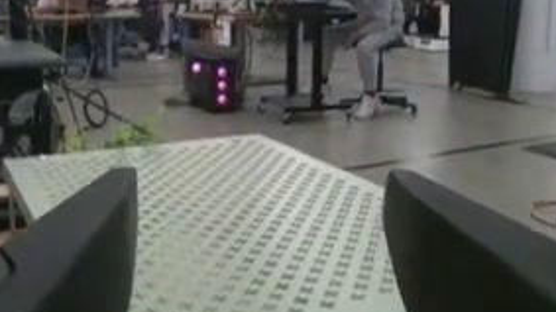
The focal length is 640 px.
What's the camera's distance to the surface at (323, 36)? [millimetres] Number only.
4839

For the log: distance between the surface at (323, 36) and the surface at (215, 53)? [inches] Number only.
33.0

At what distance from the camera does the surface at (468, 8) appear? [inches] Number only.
210.5

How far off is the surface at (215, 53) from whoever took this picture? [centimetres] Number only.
491.9

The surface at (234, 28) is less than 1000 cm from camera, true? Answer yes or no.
yes

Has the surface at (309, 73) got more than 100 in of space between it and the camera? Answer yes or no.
yes

